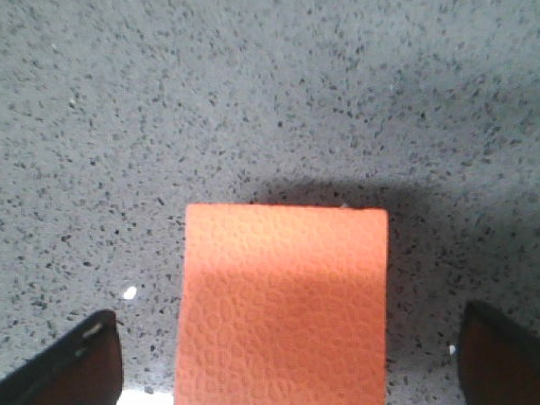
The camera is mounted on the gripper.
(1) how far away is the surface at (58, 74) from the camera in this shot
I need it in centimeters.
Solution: About 23cm
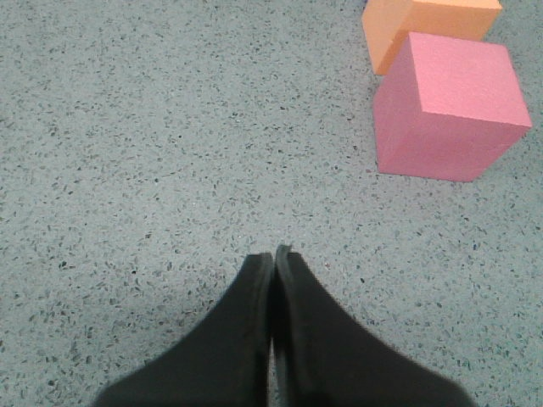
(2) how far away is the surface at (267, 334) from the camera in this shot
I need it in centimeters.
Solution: About 9cm
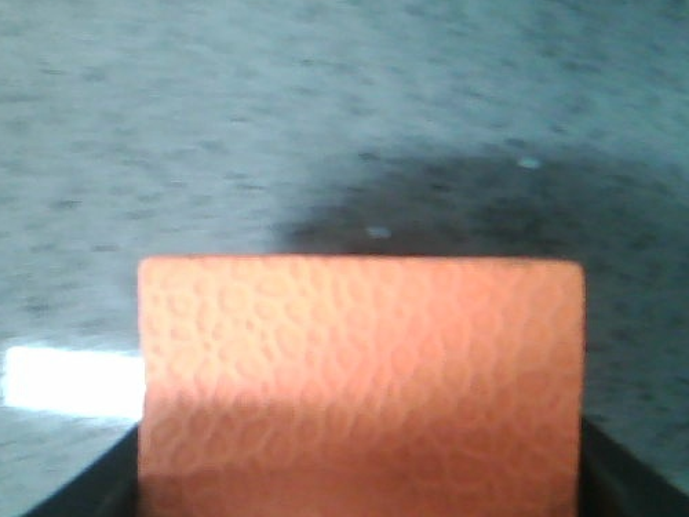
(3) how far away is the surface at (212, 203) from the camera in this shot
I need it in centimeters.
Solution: About 17cm
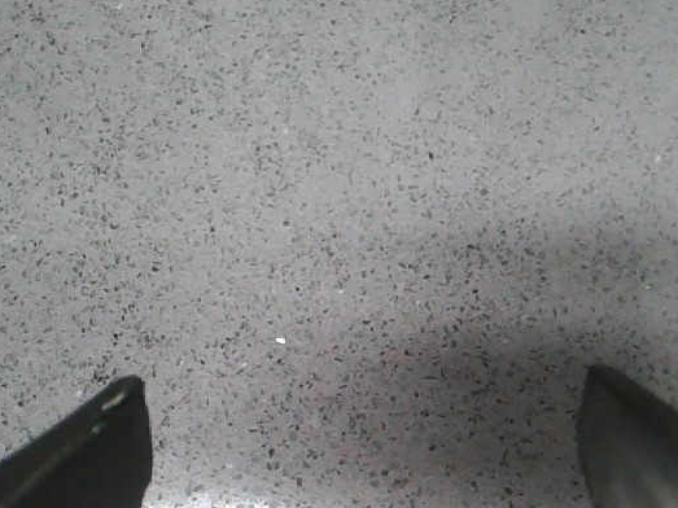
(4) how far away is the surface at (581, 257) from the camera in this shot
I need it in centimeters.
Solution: About 26cm
